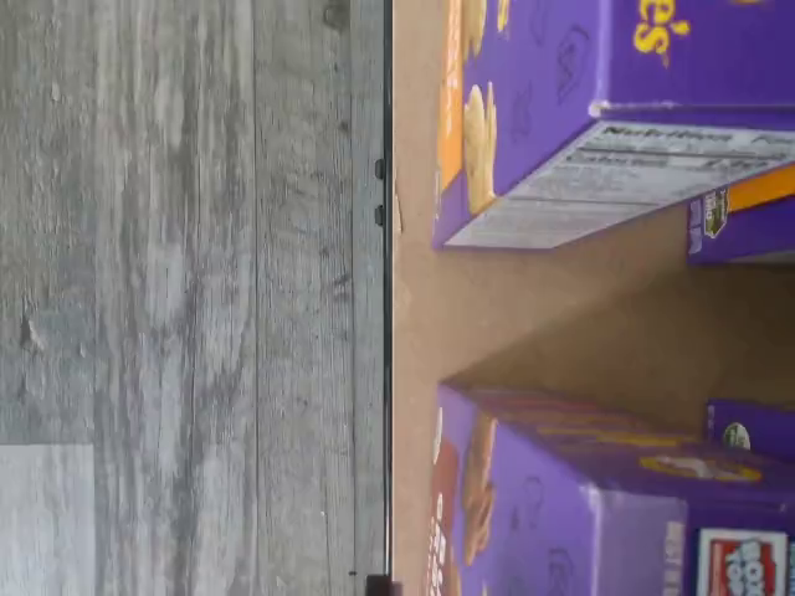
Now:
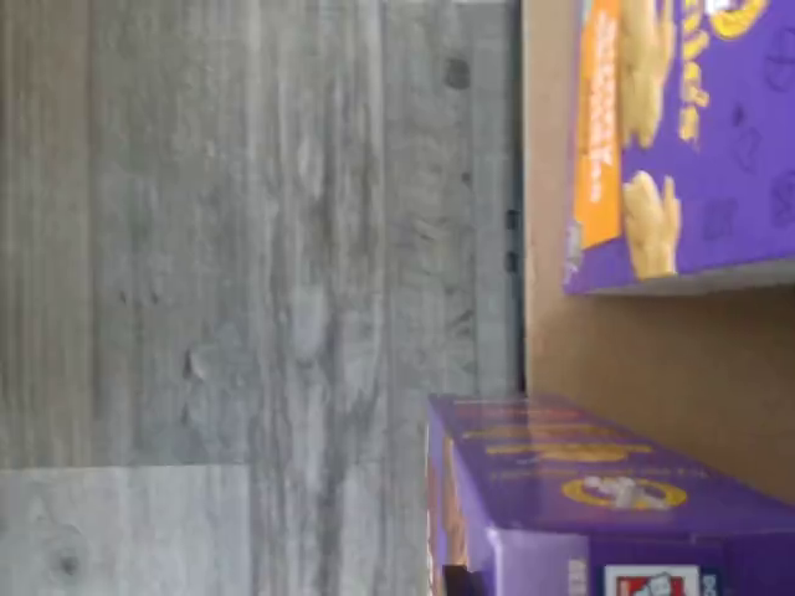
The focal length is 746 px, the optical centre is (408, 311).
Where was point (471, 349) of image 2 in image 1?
[348, 314]
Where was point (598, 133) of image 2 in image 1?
[451, 56]
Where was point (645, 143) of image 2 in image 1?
[477, 50]
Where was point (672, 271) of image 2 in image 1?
[491, 195]
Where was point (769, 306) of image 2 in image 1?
[655, 265]
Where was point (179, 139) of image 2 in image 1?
[19, 77]
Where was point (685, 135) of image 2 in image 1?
[500, 26]
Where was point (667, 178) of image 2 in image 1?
[489, 83]
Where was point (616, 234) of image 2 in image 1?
[460, 166]
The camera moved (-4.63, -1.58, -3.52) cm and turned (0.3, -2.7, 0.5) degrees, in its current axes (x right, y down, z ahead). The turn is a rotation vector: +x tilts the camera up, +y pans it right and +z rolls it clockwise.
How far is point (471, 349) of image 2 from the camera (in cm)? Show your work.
In image 1: (348, 314)
Lens distortion: small
With the camera's turn undone = (348, 314) rotated by (-0.3, 2.7, -0.5) degrees = (383, 318)
Shift in x = 383 − 471 = -88 px
Pixels from centre = 383 − 408 = -25 px
Depth = (focal length × move right − pixels from centre × move ahead) ÷ shift = (746 × (-4.63) − (-25) × (-3.52)) ÷ (-88) = (-3453.98 − 88) ÷ (-88) = -3541.98 ÷ (-88) = 40.2 cm
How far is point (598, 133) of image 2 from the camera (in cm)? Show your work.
In image 1: (451, 56)
Lens distortion: small
With the camera's turn undone = (451, 56) rotated by (-0.3, 2.7, -0.5) degrees = (484, 59)
Shift in x = 484 − 598 = -114 px
Pixels from centre = 484 − 408 = 76 px
Depth = (focal length × move right − pixels from centre × move ahead) ÷ shift = (746 × (-4.63) − 76 × (-3.52)) ÷ (-114) = (-3453.98 − (-267.52)) ÷ (-114) = -3186.46 ÷ (-114) = 28.0 cm
